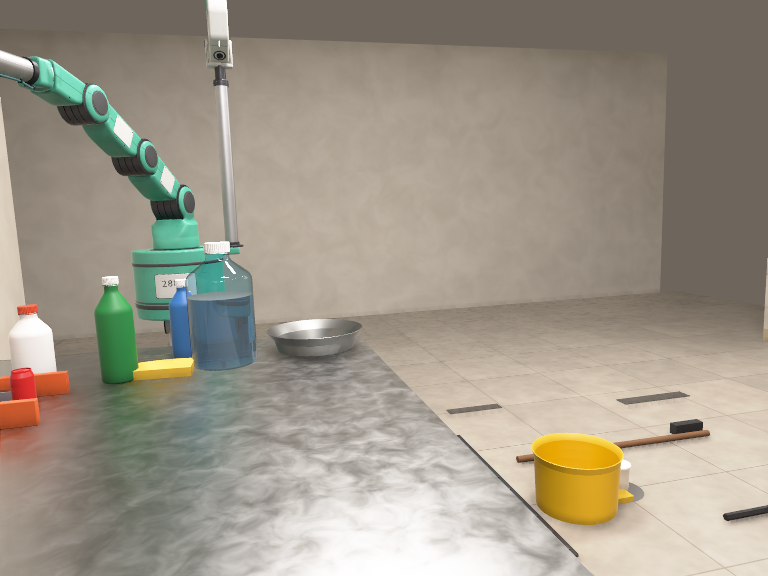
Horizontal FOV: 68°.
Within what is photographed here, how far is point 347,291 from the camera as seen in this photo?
7110 mm

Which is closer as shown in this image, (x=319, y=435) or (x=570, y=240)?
(x=319, y=435)

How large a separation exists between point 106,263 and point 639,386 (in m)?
5.545

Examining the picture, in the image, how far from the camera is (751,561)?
6.806 ft

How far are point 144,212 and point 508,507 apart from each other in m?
6.371

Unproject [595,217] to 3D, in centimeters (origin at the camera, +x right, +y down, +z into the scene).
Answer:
(290.2, -96.7, 782.7)

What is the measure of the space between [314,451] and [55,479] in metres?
0.465

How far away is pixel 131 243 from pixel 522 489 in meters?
5.345

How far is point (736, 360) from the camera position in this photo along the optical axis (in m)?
4.649

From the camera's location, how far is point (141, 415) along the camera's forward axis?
1348mm

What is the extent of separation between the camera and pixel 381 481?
978 mm

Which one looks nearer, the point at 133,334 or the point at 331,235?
the point at 133,334

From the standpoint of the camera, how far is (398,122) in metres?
7.005

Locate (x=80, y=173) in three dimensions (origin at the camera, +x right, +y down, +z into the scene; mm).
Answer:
(-3312, -1249, 6225)

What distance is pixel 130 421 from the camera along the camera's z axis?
1.310 metres

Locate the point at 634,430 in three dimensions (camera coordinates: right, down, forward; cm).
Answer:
(144.8, 82.4, 329.9)

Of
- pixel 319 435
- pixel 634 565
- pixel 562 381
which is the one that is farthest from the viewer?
pixel 562 381

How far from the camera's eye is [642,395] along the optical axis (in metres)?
3.888

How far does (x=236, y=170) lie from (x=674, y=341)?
4.972 m

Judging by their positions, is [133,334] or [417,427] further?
[133,334]

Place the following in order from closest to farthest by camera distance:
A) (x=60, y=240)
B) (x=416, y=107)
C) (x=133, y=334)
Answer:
(x=133, y=334) → (x=60, y=240) → (x=416, y=107)

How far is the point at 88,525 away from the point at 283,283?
609.9cm

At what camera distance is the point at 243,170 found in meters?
6.633
